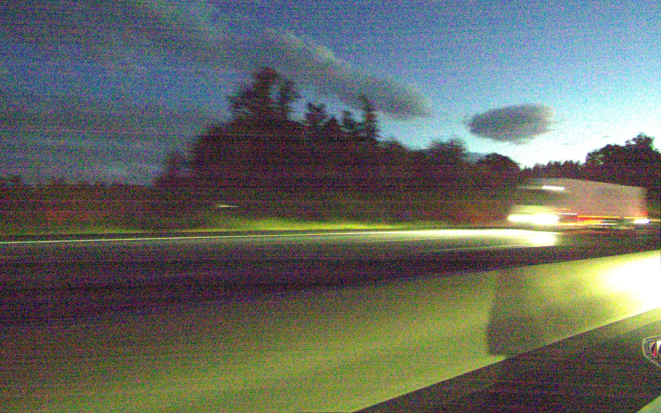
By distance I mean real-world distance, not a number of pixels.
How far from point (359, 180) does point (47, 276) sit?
40140 mm

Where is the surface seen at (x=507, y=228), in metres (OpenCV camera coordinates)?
(14.78, 1.59, 28.77)

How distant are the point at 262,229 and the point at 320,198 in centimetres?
1140

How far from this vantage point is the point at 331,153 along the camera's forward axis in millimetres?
51162

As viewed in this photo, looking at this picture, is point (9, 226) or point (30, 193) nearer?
point (9, 226)

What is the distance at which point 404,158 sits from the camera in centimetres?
3668

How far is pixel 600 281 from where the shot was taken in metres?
4.86

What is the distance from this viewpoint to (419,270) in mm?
5249

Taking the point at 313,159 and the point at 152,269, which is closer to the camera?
the point at 152,269

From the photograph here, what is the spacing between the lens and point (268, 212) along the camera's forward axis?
2611 cm

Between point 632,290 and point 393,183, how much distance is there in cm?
4982

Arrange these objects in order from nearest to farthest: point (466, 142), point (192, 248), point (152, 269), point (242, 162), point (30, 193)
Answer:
point (152, 269)
point (192, 248)
point (30, 193)
point (242, 162)
point (466, 142)

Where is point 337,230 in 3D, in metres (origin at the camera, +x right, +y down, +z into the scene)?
(0.32, 1.30, 21.86)

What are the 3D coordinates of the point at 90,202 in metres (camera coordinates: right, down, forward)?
(-15.80, -0.42, 22.04)

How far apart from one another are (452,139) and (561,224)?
145 ft

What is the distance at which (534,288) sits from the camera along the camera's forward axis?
398 cm

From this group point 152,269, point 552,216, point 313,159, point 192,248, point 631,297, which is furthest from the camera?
point 313,159

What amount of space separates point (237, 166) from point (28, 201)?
54.5 feet

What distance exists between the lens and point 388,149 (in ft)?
184

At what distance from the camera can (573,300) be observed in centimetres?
435

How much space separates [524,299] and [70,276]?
843 centimetres

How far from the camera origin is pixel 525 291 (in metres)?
3.89

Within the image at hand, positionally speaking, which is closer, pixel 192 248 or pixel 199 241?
pixel 192 248
